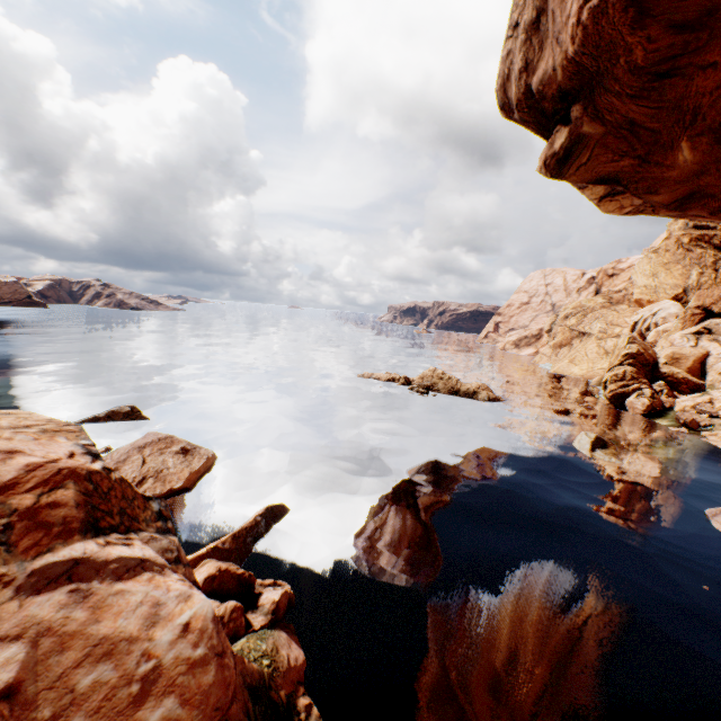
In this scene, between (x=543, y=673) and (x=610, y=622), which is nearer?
(x=543, y=673)

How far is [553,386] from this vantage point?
168ft

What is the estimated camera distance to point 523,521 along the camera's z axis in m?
16.3

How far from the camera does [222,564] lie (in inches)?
392

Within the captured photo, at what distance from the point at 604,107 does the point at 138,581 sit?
2342cm

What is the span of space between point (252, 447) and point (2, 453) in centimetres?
1736

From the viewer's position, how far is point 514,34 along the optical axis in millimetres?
21469

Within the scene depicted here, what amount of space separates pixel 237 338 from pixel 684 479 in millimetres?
70982

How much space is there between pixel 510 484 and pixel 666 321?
5003 cm

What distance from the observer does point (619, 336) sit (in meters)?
64.8

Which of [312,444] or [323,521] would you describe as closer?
[323,521]

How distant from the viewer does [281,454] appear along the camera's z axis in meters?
21.0

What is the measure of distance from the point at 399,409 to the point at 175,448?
2029 centimetres

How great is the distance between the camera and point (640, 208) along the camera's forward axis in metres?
23.2

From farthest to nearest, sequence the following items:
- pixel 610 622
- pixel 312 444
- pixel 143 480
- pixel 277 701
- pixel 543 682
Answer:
pixel 312 444, pixel 143 480, pixel 610 622, pixel 543 682, pixel 277 701

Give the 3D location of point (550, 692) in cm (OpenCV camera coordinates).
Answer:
(465, 813, 884)

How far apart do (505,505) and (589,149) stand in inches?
733

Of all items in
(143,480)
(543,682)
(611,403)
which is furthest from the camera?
(611,403)

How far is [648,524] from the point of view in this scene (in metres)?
16.9

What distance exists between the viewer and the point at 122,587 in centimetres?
425

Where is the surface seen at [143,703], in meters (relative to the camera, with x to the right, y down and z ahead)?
(-2.20, 3.48, 3.66)

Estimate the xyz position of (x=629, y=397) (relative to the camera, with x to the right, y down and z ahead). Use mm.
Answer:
(29160, 3974, 39125)

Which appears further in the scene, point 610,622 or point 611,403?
point 611,403
